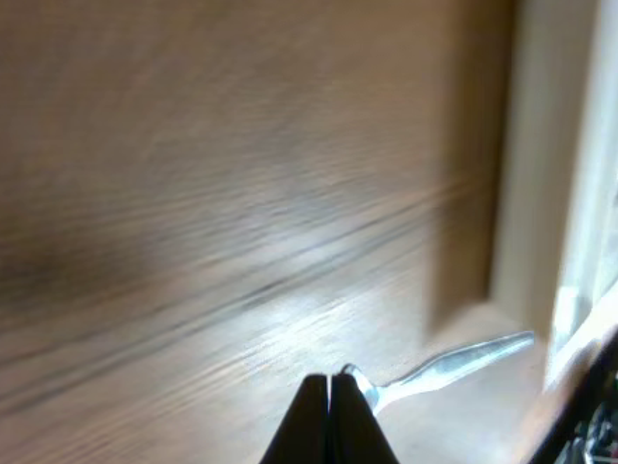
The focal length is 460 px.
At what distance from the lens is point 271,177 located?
144mm

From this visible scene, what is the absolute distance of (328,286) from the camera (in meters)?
0.174

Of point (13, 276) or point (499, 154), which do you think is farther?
point (499, 154)

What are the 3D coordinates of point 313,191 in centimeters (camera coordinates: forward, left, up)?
(15.8, -0.2, 1.4)

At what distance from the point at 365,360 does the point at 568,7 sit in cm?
18.5

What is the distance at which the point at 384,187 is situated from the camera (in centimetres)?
18.4

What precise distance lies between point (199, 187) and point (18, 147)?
0.043 m

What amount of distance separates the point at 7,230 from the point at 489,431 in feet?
1.146

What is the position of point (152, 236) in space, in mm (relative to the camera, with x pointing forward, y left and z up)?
(122, 41, -1)

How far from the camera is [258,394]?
16.0 cm

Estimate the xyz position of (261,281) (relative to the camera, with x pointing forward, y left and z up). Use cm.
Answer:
(15.0, 1.5, -1.6)

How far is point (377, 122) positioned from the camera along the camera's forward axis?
6.82 inches

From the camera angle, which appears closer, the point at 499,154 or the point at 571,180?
the point at 571,180

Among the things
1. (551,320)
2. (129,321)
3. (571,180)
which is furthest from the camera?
(551,320)

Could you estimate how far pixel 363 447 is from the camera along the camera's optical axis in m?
0.063

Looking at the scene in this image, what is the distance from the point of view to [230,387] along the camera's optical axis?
150 mm

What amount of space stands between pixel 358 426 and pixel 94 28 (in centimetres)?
9.8

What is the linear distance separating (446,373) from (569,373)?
0.302 metres

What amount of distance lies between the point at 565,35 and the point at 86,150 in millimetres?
209

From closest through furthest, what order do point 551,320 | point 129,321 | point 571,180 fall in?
point 129,321, point 571,180, point 551,320

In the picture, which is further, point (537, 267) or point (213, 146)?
point (537, 267)

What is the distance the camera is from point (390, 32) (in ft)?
0.551

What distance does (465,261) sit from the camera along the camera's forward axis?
9.81 inches
